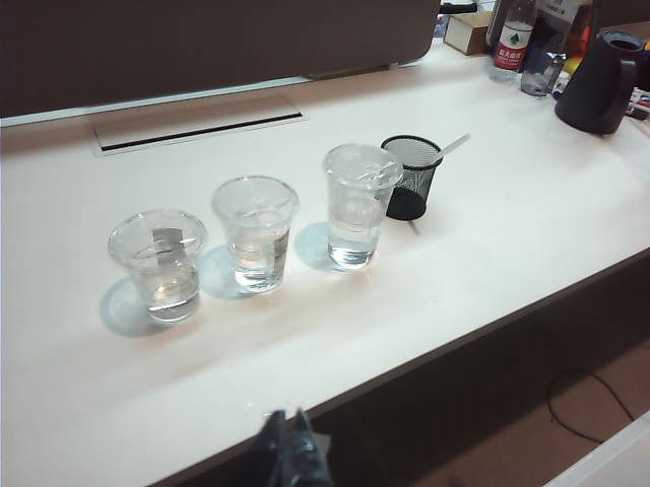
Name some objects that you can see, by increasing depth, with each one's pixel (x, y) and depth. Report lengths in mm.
clear plastic cup: [158, 249], 477 mm
clear plastic cup: [256, 213], 503 mm
clear plastic cup: [363, 179], 528 mm
black mesh pen holder: [407, 202], 694 mm
black monitor: [67, 53], 774 mm
black kettle: [595, 98], 949 mm
clear plastic cup: [542, 69], 1075 mm
plastic water bottle: [520, 19], 1084 mm
cardboard box: [465, 32], 1255 mm

